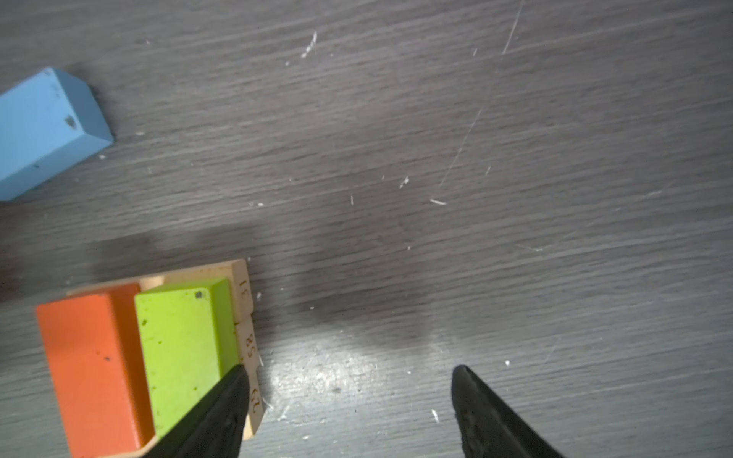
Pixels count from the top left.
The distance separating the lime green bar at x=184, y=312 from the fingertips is 6.7 cm.
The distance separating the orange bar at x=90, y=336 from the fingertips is 10.2 cm.
